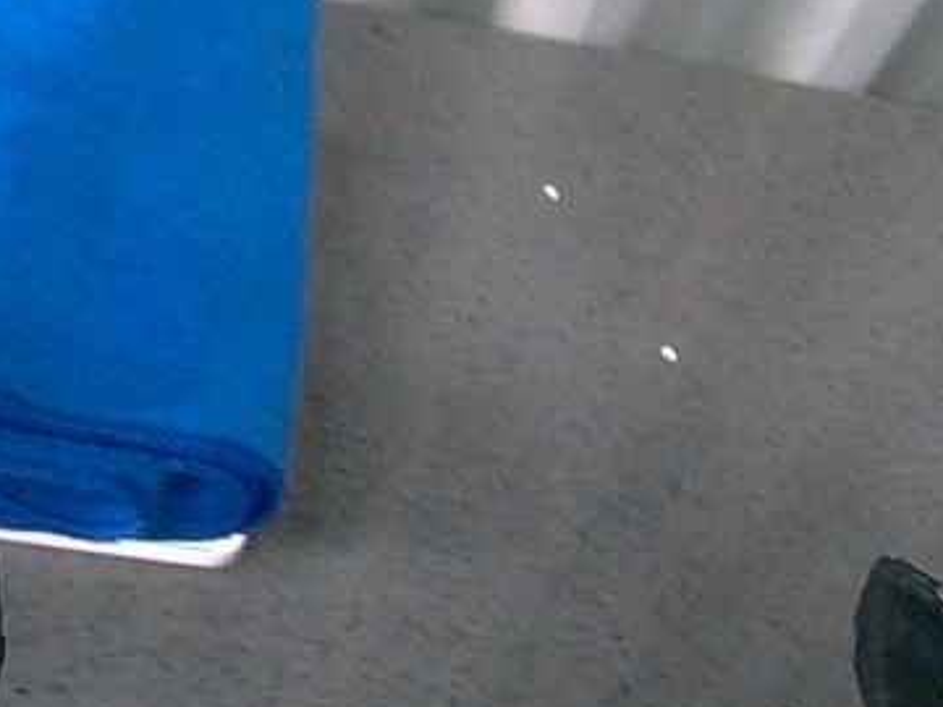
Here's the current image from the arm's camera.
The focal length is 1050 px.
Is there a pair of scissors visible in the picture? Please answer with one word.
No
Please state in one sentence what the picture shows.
The picture shows a folded blue cloth resting on a thin white object on a grey surface, with two small white specks nearby and part of a dark object at the lower right.
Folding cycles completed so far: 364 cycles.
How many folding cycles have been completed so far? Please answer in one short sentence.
A total of 364 cycles have been completed.
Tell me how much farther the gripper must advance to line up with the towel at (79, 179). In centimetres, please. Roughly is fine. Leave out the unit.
20
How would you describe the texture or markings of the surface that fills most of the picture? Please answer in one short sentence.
The surface has a mottled, speckled appearance.
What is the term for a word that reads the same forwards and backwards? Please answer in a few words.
A palindrome
